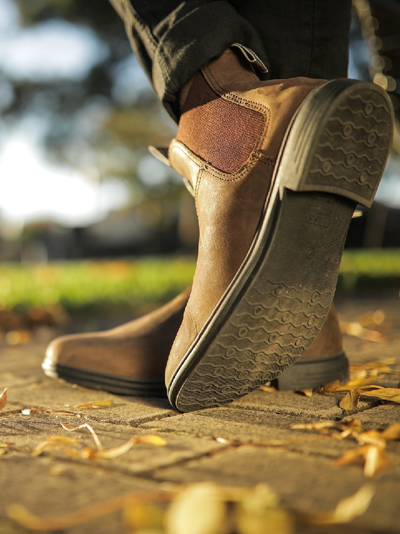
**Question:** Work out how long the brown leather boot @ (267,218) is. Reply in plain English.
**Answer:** End to end, the brown leather boot @ (267,218) spans about 24.7 cm.

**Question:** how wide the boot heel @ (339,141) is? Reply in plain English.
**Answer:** The physical width of the boot heel @ (339,141) comes out to 7.2 cm.

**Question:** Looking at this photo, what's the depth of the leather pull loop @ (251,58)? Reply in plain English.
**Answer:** In camera coordinates, the leather pull loop @ (251,58) has a depth of 70.3 cm.

